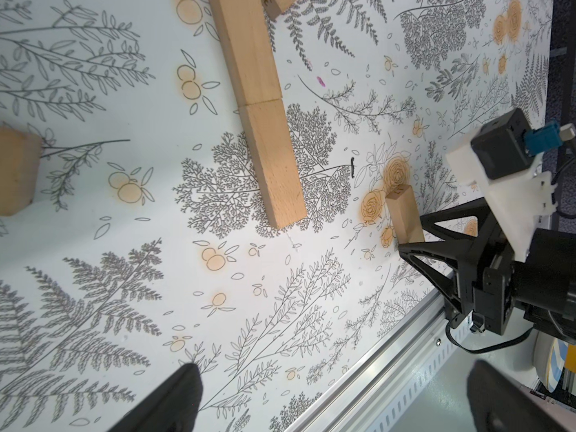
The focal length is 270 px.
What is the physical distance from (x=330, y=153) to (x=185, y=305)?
0.141 m

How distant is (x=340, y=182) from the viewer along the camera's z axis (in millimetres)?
223

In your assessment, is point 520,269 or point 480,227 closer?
point 520,269

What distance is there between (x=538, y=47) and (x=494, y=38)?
0.477ft

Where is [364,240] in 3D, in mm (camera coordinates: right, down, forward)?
(72, 22, 248)

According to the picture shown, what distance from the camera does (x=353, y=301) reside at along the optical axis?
25.5 centimetres

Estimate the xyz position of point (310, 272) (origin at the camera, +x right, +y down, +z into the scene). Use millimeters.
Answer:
(20, 43, 224)

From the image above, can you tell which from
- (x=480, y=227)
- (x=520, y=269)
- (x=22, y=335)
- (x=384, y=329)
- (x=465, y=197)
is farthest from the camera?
(x=465, y=197)

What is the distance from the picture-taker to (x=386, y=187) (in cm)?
25.1

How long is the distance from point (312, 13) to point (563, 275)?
0.819 feet

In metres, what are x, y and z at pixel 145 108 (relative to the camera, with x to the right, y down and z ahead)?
(-0.071, -0.052, 0.155)

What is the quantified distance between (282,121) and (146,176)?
0.266ft

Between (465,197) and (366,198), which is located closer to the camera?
(366,198)

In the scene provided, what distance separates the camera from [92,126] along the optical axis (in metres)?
0.147

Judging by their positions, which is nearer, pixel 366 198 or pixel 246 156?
pixel 246 156

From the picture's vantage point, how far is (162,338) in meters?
0.178

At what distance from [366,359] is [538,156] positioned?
231mm

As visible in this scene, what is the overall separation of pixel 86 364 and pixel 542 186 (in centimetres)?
29.2

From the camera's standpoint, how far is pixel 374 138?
9.21 inches

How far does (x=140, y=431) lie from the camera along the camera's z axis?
0.243 feet

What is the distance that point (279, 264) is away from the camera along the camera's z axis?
0.209 meters

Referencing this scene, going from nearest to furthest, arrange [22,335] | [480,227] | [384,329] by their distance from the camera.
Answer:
[22,335], [480,227], [384,329]

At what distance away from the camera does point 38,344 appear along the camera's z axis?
15.2cm
